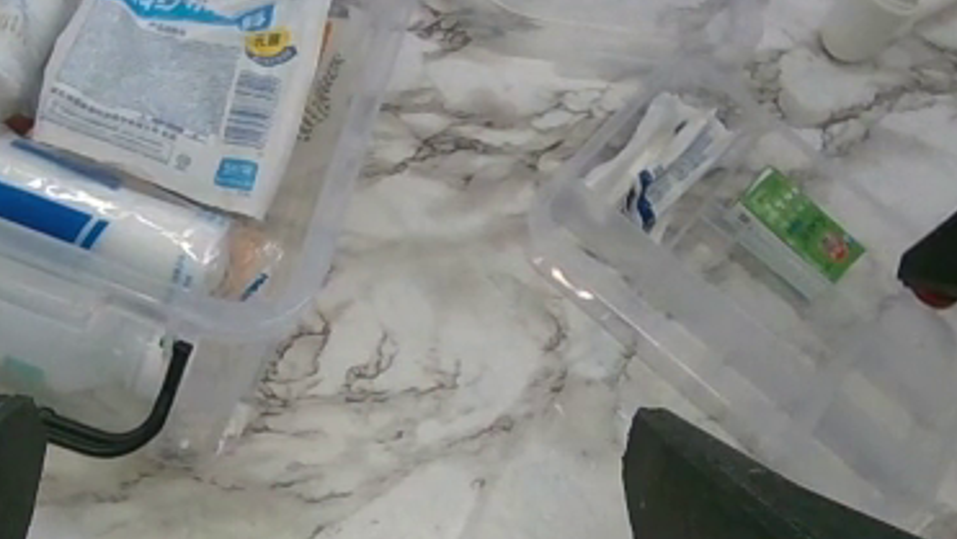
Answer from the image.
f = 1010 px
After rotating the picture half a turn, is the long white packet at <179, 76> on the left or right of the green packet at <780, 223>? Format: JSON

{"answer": "right"}

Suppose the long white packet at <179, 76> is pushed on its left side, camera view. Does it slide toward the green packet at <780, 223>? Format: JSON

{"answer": "yes"}

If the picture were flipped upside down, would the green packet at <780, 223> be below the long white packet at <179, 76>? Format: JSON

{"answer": "no"}

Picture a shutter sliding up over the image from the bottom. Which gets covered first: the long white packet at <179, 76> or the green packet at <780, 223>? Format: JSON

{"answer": "the green packet"}

